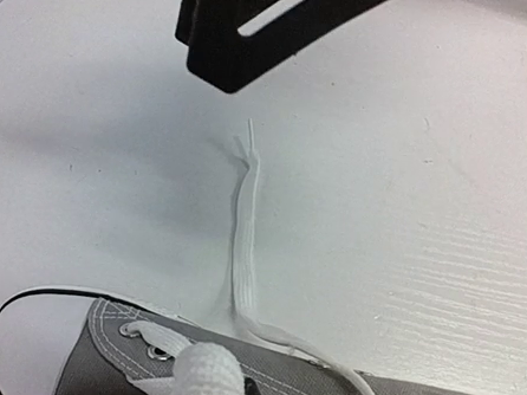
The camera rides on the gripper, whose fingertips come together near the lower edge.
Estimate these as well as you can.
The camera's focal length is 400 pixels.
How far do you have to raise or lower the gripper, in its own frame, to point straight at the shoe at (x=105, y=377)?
0.036 metres down
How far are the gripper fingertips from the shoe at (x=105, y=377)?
approximately 0.067 metres
